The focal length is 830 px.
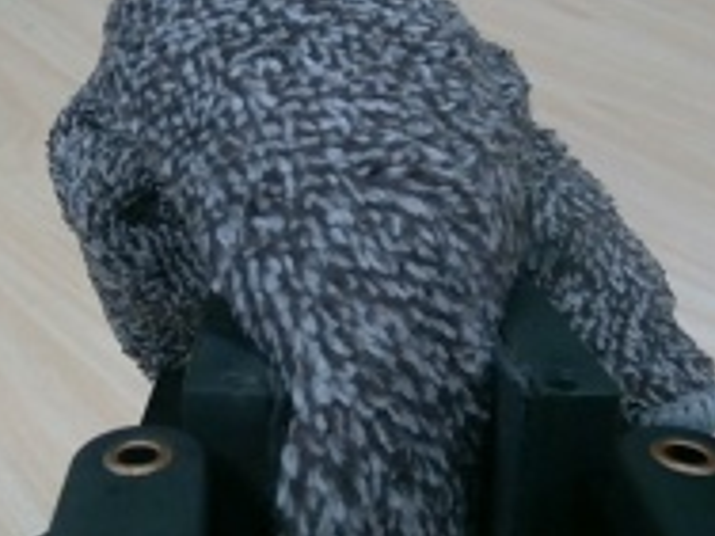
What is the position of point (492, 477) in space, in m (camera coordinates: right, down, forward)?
(0.013, 0.020, 0.080)

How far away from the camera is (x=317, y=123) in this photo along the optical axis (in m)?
0.08

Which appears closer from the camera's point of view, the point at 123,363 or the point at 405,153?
the point at 405,153

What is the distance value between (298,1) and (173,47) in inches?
0.59

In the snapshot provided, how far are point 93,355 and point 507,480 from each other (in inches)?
10.34

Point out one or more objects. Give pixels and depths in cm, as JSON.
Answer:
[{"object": "speckled cloth", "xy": [347, 195], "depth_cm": 8.1}]

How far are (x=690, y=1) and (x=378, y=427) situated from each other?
414 mm

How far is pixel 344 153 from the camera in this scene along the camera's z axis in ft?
0.27

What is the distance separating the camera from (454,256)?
3.20 inches

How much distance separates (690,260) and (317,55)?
0.861ft

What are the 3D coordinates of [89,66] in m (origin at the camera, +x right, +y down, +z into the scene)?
(-0.147, -0.110, 0.442)

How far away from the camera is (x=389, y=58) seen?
90 mm

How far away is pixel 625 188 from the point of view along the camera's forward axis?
34.5 cm

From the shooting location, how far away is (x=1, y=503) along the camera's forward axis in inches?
10.76

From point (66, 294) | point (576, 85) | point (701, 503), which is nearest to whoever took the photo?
point (701, 503)

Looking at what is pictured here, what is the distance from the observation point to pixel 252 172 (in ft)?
0.27

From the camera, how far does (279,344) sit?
0.08 meters
